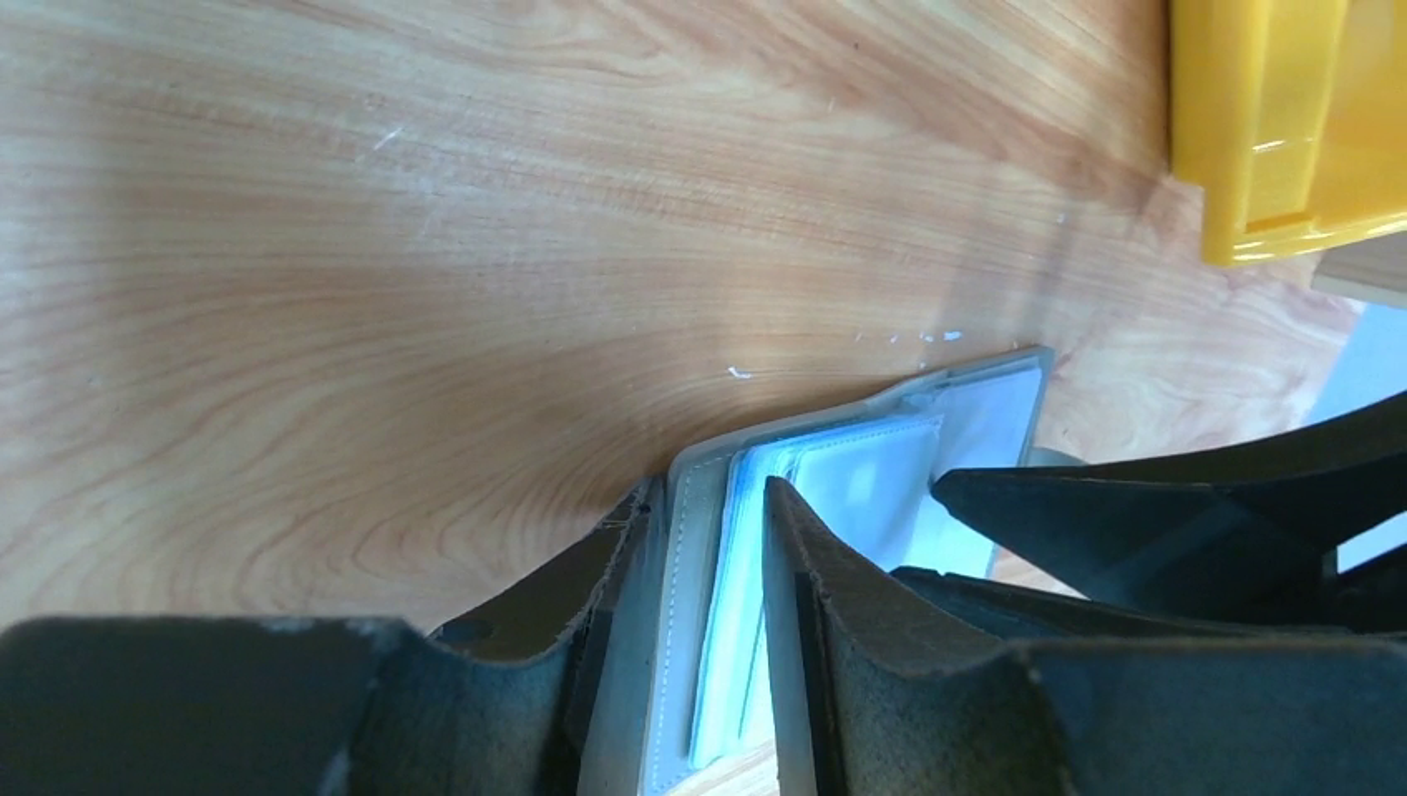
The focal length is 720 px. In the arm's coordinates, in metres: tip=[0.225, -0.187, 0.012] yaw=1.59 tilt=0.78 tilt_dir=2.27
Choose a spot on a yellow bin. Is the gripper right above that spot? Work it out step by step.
Yellow bin: pixel (1286, 65)
Spot straight below the gripper: (688, 474)
Error right in the picture ≈ 0.161 m
Error up in the picture ≈ 0.085 m
Picture right, in the arm's axes = (cos(yaw), sin(yaw)) = (cos(1.59), sin(1.59)) = (-0.019, 1.000)
Picture up, in the arm's axes = (-sin(yaw), cos(yaw)) = (-1.000, -0.019)
Move = error right × picture right + error up × picture up = 0.161 × (-0.019, 1.000) + 0.085 × (-1.000, -0.019) = (-0.088, 0.159) m
Target = tip + move = (0.225, -0.187) + (-0.088, 0.159) = (0.137, -0.028) m
Distance to move = √((-0.088)² + 0.159²) = 0.182 m
Lined up (within 0.02 m)? 0.182 ≥ 0.02, so no
